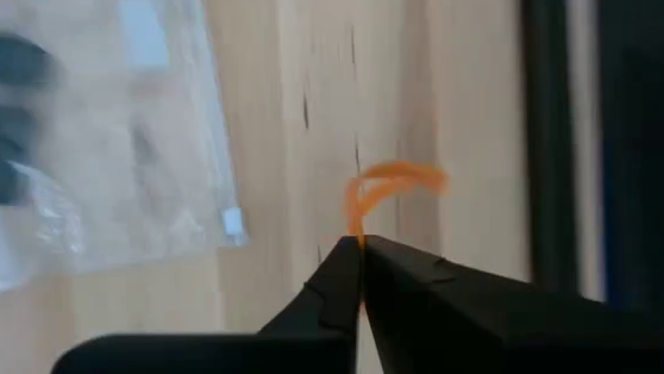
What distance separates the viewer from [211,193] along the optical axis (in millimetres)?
214

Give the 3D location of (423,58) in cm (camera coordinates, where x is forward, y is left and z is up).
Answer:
(21.7, -5.1, 7.2)

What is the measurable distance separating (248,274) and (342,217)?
63 mm

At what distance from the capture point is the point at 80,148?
0.21m

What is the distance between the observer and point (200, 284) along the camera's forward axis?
0.712 ft

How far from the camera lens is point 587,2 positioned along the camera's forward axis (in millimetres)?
208

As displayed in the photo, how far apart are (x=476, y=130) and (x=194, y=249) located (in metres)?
0.17

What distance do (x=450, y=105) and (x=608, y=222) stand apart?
0.11 meters

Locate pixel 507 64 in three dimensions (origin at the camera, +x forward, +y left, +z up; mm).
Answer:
(219, -99, 69)

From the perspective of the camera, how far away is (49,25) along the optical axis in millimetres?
207

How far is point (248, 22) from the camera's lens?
0.696 feet

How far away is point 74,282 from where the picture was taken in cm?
21.4

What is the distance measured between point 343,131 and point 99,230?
0.15 meters

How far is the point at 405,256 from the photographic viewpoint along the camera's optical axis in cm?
8.9

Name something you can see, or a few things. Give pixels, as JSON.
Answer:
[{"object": "orange rubber band", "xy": [408, 170]}]
